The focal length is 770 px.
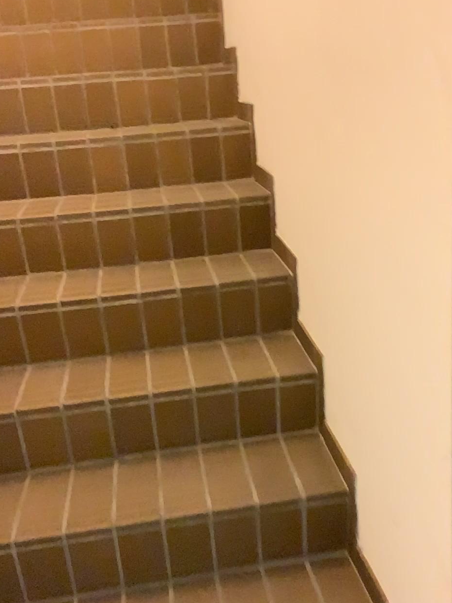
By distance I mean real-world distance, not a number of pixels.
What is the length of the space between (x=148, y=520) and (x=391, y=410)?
0.63m

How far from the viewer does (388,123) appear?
1224mm

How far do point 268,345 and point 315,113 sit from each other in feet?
2.23

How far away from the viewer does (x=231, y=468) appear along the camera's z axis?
73.9 inches

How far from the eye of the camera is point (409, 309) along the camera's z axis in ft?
3.97

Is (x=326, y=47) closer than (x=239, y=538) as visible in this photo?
Yes

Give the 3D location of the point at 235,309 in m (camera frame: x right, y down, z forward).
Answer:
(0.03, 0.02, 2.15)

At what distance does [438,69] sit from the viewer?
3.28 ft

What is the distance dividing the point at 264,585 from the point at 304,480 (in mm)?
257

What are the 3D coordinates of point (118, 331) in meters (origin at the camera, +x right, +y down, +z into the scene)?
(-0.29, 0.08, 2.09)

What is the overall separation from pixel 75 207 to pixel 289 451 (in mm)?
1050

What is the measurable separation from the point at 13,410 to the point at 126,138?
112 cm

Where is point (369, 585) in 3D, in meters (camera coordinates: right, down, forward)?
(0.30, 0.60, 1.59)

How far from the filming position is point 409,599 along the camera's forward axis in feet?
4.61

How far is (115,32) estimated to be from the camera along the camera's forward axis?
304 cm

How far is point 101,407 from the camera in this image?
187 cm

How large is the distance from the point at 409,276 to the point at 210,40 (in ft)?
6.61

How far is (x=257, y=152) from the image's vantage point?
249 centimetres

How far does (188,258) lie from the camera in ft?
7.61
